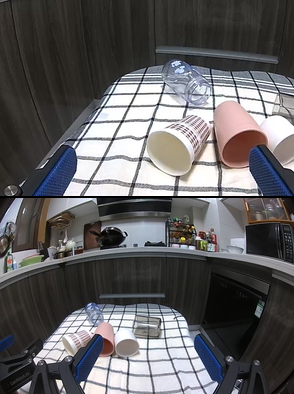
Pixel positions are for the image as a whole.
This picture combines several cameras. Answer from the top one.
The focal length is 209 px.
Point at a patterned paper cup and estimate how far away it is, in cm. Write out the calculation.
Location: (177, 145)
Endpoints: (157, 130), (198, 154)
Span in pixels = √((198 − 157)² + (154 − 130)²) = 48 px
Actual span ≈ 6.4 cm
Depth = focal length × actual span ÷ span in pixels = 209 × 6.4 ÷ 48 = 27.9 cm
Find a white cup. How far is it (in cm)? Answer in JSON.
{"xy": [284, 139], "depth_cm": 25.3}
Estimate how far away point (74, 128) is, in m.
0.99
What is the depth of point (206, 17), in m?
0.85
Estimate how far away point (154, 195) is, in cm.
24.8
